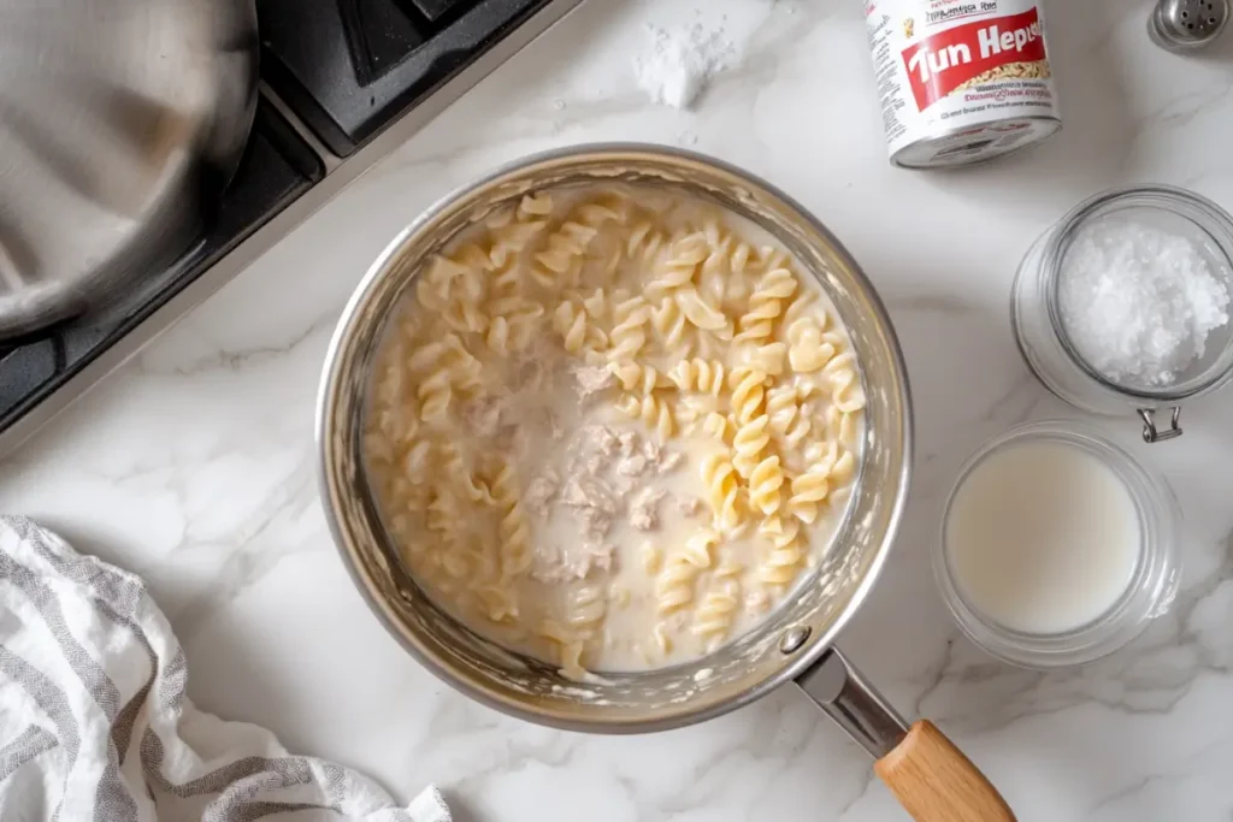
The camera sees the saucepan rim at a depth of 55.3 cm.
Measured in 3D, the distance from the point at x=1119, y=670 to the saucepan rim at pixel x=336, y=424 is 31.5 cm.
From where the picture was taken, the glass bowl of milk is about 60.3 cm away.
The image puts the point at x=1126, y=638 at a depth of 59.9 cm.
